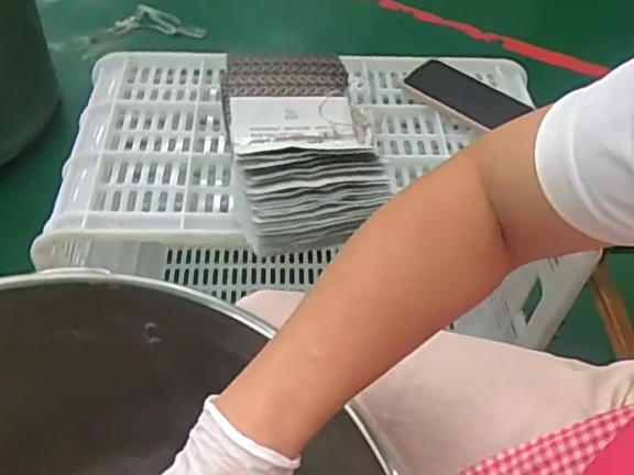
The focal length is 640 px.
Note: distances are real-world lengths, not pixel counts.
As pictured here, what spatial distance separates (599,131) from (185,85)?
658 mm

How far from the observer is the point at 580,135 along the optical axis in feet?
0.921

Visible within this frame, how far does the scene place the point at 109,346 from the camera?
0.574 m

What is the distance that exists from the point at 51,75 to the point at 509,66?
0.880 meters

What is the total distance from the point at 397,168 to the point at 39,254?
0.408 meters

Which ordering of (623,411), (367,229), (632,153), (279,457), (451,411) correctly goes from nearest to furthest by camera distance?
1. (632,153)
2. (279,457)
3. (367,229)
4. (623,411)
5. (451,411)

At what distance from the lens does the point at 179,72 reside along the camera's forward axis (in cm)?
84.9

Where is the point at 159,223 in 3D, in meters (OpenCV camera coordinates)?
(-0.164, -0.014, 0.662)

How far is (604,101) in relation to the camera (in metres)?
0.279

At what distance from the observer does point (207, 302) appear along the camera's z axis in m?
0.500

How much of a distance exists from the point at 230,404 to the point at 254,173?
0.308 metres

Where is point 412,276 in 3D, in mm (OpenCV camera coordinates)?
(50, 20, 331)

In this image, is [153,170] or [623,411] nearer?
[623,411]

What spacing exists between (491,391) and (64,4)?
1.457m

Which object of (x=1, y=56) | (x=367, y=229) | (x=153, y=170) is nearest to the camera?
(x=367, y=229)

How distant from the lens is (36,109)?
124.2cm

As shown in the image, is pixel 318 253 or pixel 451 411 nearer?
pixel 451 411

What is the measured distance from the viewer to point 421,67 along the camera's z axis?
833 mm

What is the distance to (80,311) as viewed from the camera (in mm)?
534

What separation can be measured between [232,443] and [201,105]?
1.859 feet

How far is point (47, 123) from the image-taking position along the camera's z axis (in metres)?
1.269

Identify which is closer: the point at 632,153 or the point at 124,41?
the point at 632,153

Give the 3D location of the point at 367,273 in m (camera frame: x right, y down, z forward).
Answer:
(0.026, 0.019, 0.334)
